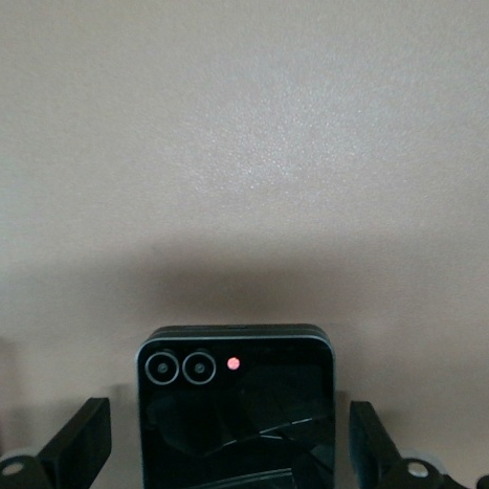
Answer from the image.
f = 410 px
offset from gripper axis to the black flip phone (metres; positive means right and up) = 0.004, 0.013
